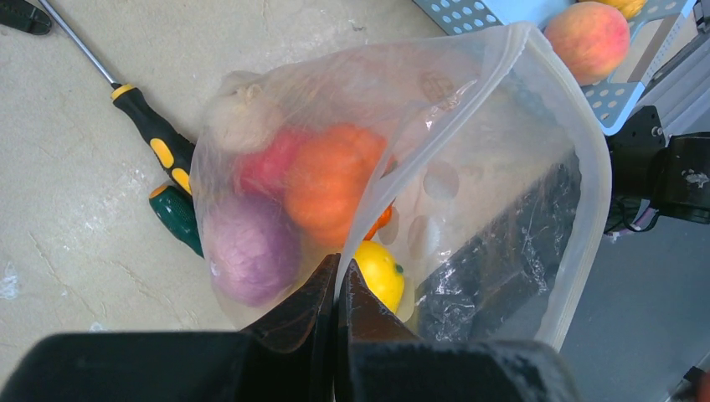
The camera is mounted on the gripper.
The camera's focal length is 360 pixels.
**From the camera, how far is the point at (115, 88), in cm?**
The camera is separated from the point at (115, 88) by 26 centimeters.

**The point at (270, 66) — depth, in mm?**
The estimated depth of the point at (270, 66) from the camera is 305 millimeters.

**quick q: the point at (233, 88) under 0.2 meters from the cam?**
Nope.

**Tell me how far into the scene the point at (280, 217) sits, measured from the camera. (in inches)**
From the lens, the point at (280, 217) is about 9 inches away.

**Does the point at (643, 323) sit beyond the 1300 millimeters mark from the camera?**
Nope.

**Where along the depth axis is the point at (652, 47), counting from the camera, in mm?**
Measured from the camera, the point at (652, 47) is 360 millimeters away.

